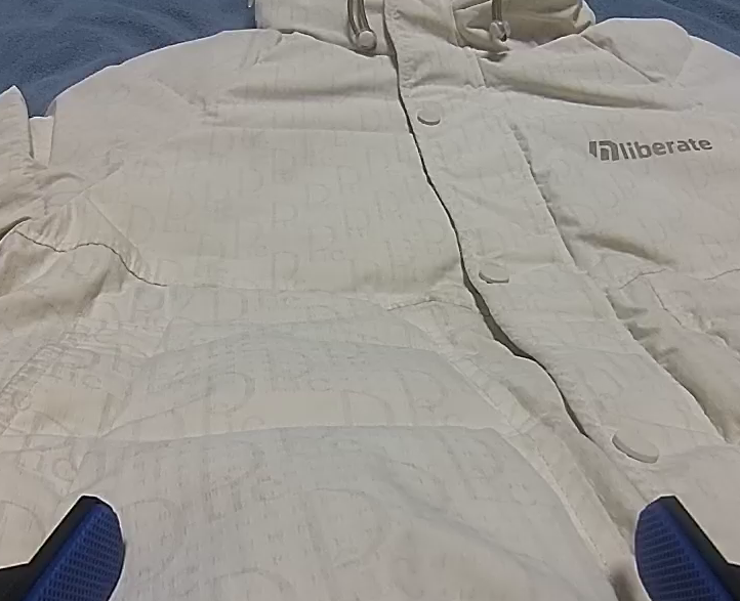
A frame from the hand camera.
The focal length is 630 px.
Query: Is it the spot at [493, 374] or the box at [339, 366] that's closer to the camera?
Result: No box in view
